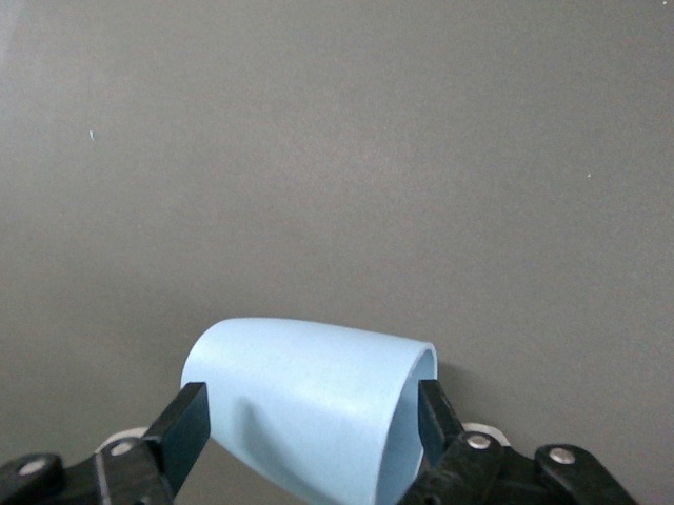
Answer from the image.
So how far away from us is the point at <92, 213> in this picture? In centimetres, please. The depth is 30.1 centimetres.
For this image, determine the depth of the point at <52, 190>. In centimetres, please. Depth: 31.9 centimetres.
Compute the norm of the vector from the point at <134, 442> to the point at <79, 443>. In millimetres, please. Estimated: 222 millimetres.
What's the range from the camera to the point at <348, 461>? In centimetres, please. 13.3 centimetres or so.
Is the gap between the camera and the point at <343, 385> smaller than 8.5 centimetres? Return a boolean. False
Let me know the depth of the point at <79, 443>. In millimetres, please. Somewhere near 278 millimetres.
